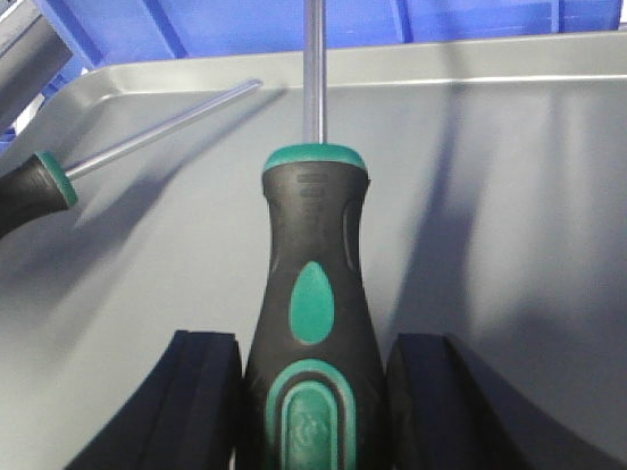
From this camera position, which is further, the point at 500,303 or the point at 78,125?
the point at 78,125

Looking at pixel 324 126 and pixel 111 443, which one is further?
pixel 324 126

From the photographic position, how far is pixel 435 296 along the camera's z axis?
0.199 meters

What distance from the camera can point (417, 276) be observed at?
20.7 cm

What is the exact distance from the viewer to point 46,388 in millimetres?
231

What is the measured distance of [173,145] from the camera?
1.000 feet

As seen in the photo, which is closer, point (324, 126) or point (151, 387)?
point (151, 387)

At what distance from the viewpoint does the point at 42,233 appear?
29.2 cm

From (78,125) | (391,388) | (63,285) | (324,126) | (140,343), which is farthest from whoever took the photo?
(78,125)

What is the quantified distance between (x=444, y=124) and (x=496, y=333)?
0.344 feet

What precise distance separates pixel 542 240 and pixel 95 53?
30.1 centimetres

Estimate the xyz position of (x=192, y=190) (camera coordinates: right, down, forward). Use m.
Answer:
(-0.060, -0.022, 0.277)

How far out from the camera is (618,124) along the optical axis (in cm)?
21.8

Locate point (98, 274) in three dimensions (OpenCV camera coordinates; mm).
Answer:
(-99, 18, 262)

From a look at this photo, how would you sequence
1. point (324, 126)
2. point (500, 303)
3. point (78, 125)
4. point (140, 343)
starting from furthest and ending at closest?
point (78, 125) → point (140, 343) → point (500, 303) → point (324, 126)

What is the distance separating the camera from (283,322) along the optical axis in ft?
0.349

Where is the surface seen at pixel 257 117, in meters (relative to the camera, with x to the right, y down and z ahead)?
(-0.030, -0.062, 0.297)

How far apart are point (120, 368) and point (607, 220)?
19.0 centimetres

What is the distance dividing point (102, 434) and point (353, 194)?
6.5 centimetres

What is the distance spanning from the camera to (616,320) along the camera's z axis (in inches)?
6.81

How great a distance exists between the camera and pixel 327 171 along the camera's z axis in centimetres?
11.7

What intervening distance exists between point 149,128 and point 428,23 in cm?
15.5

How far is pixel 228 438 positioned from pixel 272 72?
0.799ft
